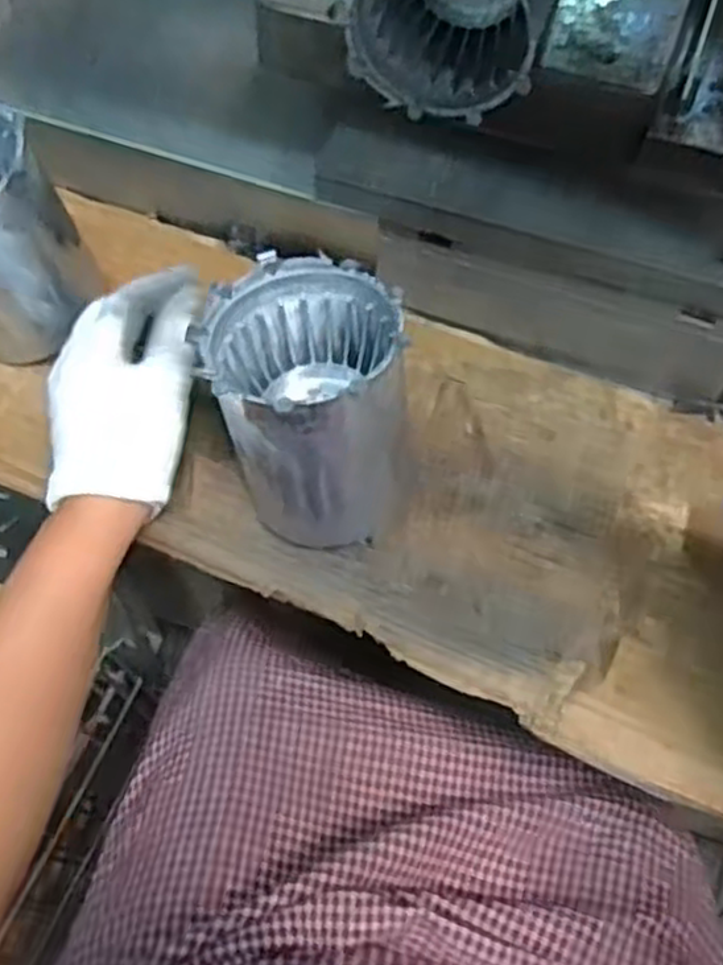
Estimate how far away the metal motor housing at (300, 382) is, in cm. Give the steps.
Edge pixels: (300, 256), (300, 547)
True size ≈ 14.5 cm
Size in the image = 547 − 256 = 291 px
Focal length ≈ 930 px
Depth = focal length × true size / size in the image = 930 × 14.5 / 291 = 46.3 cm
